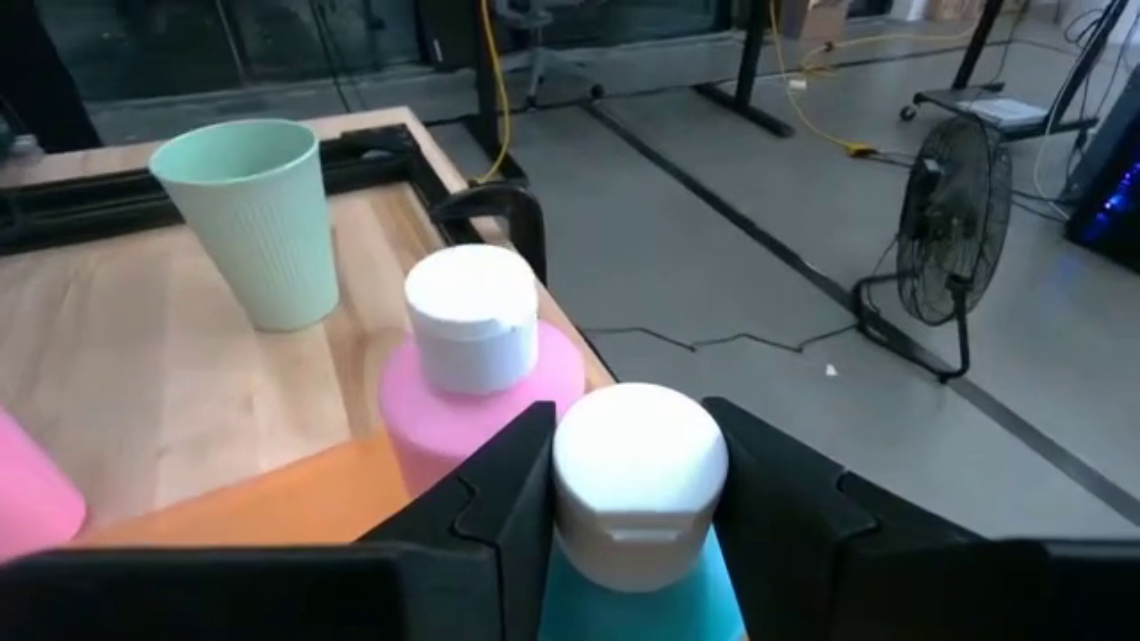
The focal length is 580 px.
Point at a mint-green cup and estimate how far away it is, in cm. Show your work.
Position in the image: (275, 214)
Opposite edges: (208, 254), (321, 179)
Apparent size = √((321 − 208)² + (254 − 179)²) = 136 px
True size ≈ 7.3 cm
Depth = focal length × true size / apparent size = 580 × 7.3 / 136 = 31.1 cm
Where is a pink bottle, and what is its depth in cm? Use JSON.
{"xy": [485, 362], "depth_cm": 12.3}
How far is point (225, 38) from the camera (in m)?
2.98
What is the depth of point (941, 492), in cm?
127.0
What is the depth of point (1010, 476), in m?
1.31
